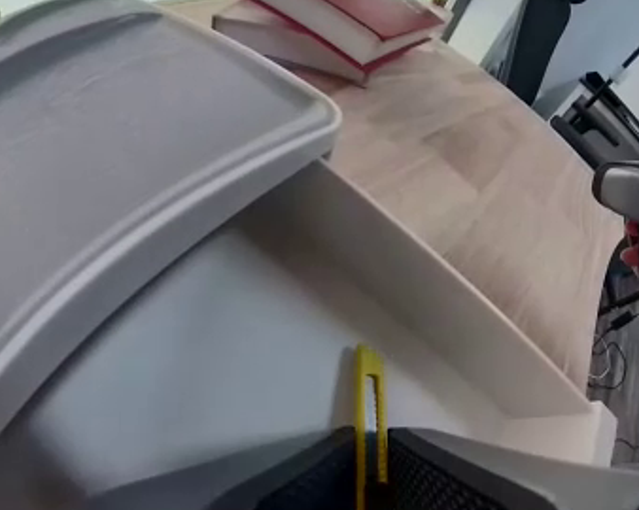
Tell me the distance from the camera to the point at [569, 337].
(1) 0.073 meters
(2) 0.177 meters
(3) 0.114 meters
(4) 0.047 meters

2

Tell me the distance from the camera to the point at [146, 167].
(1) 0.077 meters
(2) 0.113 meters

1

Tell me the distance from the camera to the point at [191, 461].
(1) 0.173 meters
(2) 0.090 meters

2

